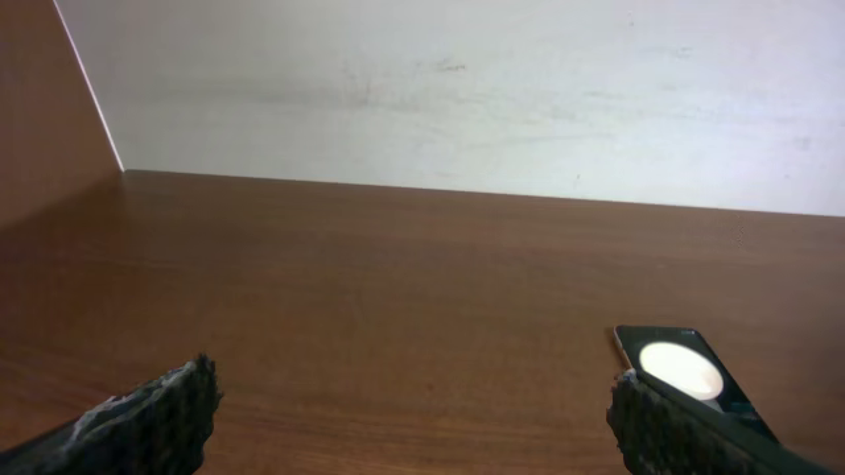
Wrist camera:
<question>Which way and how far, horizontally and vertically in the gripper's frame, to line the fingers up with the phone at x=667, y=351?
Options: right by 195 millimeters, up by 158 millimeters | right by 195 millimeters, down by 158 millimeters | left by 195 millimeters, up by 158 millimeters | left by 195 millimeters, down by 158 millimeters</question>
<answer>right by 195 millimeters, down by 158 millimeters</answer>
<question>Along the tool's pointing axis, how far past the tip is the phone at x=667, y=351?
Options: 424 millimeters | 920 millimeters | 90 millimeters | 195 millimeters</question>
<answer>195 millimeters</answer>
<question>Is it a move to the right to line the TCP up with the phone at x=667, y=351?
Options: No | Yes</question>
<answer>Yes</answer>
